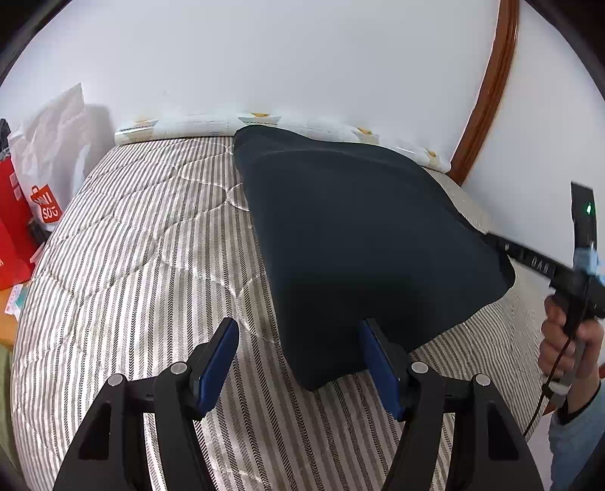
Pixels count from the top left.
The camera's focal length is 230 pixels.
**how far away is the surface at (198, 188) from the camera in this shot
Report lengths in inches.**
The z-distance from the camera to the surface at (198, 188) is 10.6 inches.

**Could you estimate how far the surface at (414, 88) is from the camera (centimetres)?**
In this image, the depth of the surface at (414, 88) is roughly 43.5 centimetres.

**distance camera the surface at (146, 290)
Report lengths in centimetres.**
The range from the camera to the surface at (146, 290) is 16.1 centimetres.

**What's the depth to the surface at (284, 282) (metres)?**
Relative to the camera, the surface at (284, 282) sits at a depth of 0.145 metres.

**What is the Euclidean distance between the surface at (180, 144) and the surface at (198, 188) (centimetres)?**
The distance from the surface at (180, 144) to the surface at (198, 188) is 17.6 centimetres.

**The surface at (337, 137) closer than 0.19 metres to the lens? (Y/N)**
N.

